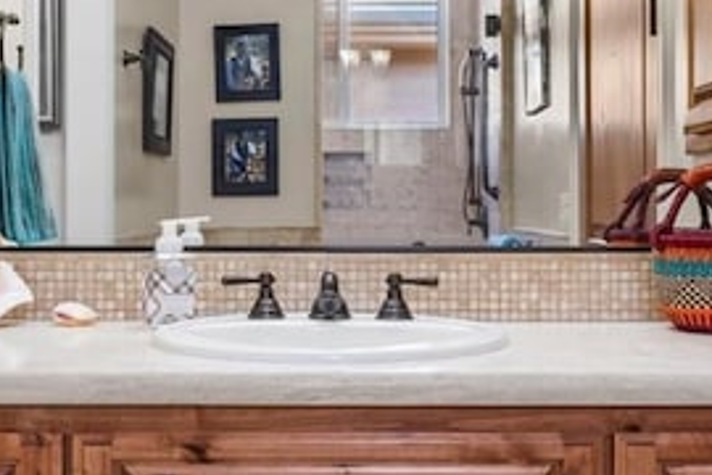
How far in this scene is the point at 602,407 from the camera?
4.01 ft

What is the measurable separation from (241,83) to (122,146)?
0.24 m

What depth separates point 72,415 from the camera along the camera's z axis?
1.21 metres

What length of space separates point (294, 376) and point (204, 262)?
1.87 ft

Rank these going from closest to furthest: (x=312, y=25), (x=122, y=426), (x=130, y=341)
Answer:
1. (x=122, y=426)
2. (x=130, y=341)
3. (x=312, y=25)

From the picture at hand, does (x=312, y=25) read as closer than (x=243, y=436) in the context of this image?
No

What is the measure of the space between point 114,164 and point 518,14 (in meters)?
0.76

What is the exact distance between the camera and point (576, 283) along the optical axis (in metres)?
1.74

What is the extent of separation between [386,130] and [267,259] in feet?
1.00

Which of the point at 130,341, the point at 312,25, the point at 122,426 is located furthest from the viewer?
the point at 312,25

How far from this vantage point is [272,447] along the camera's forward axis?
121cm

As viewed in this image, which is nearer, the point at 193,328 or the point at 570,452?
the point at 570,452

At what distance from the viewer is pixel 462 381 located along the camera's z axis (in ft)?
3.96

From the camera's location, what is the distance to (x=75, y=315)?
165 centimetres

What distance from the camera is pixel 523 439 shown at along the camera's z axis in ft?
4.01

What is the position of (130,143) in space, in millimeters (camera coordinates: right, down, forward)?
(-402, -167, 1761)

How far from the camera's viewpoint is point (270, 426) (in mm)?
1216

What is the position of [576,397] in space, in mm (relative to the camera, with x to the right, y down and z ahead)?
(263, 191, 1214)

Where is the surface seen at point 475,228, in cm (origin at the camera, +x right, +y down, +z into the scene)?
(21, -2, 174)

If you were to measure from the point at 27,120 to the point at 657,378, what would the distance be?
116cm

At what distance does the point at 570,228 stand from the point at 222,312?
24.7 inches

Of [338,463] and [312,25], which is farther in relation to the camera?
[312,25]

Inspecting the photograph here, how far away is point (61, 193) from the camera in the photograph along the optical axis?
179cm
